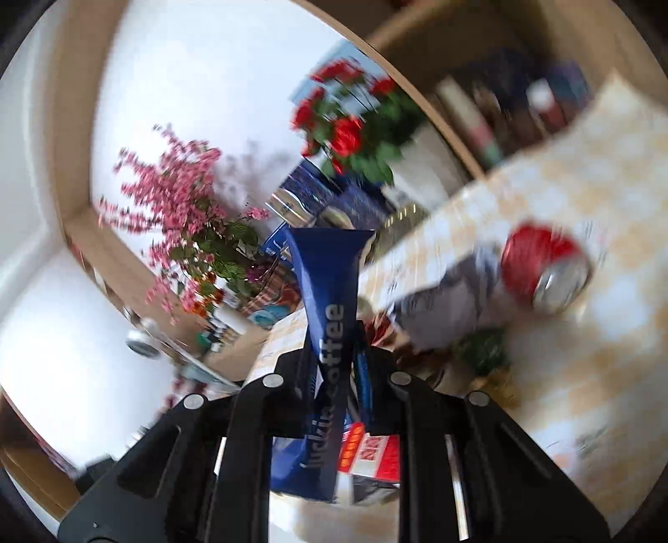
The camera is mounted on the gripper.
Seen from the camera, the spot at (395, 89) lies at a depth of 39 cm.
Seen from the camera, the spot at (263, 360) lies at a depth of 71 cm.
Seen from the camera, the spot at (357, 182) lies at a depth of 74 cm.
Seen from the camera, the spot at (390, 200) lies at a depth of 78 cm.
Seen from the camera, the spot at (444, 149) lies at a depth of 45 cm.
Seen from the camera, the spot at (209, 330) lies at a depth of 169 cm.
